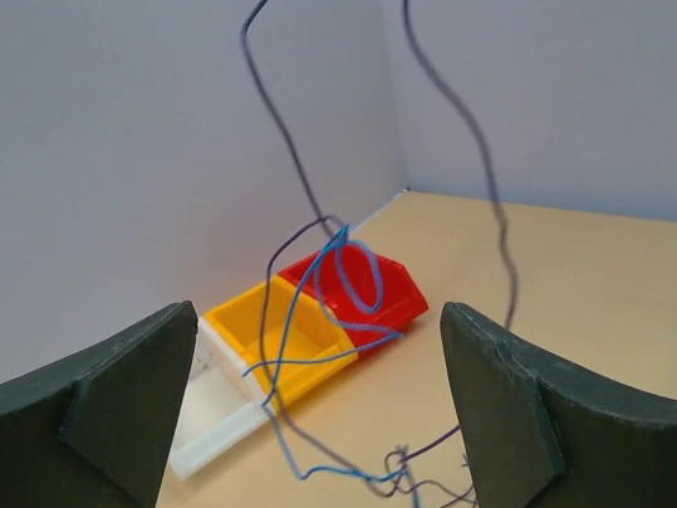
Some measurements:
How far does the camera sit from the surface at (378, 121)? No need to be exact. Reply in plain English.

94 centimetres.

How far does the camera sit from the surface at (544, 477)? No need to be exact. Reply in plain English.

8 centimetres.

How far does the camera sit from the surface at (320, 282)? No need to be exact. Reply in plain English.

75 centimetres.

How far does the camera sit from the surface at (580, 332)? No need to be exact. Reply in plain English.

59 centimetres.

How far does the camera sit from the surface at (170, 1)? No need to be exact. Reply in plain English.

60 centimetres.

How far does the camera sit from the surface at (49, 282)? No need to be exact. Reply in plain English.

56 centimetres.

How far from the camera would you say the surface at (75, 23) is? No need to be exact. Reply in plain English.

53 centimetres.

